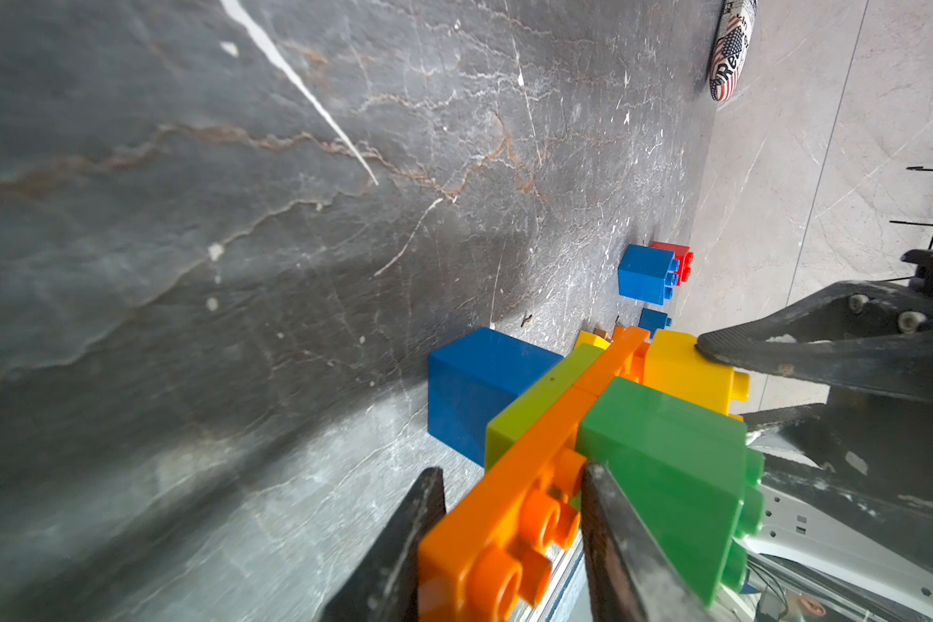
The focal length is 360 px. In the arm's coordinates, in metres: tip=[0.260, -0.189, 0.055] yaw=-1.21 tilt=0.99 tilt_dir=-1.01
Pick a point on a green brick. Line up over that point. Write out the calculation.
Green brick: pixel (520, 414)
Going straight down, the gripper lands at: (397, 425)
Gap right in the image ≈ 0.006 m
Gap up in the image ≈ 0.017 m
Image right, in the arm's axes = (cos(yaw), sin(yaw)) = (cos(-1.21), sin(-1.21)) = (0.353, -0.936)
Image up, in the arm's axes = (-sin(yaw), cos(yaw)) = (0.936, 0.353)
Move = gap right × image right + gap up × image up = 0.006 × (0.353, -0.936) + 0.017 × (0.936, 0.353) = (0.018, 0.000) m
Target = tip + move = (0.260, -0.189) + (0.018, 0.000) = (0.278, -0.189) m
Length of the move = √(0.018² + 0.000²) = 0.018 m
Lined up before moving (within 0.02 m)? 0.018 < 0.02, so yes
